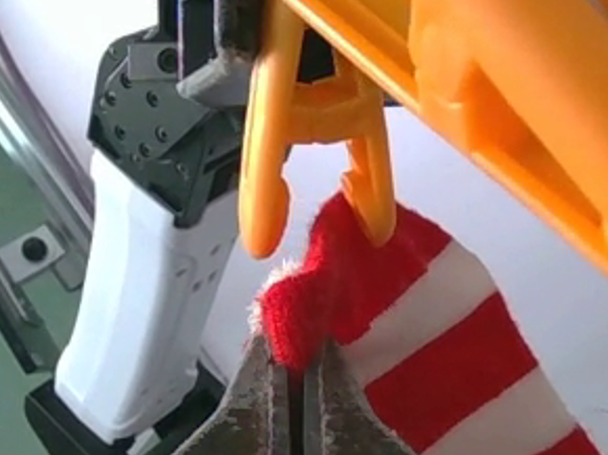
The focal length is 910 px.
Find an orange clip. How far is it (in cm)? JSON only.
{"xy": [323, 112], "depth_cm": 14.5}
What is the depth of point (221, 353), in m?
0.779
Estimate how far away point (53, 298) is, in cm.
85.8
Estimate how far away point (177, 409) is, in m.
0.515
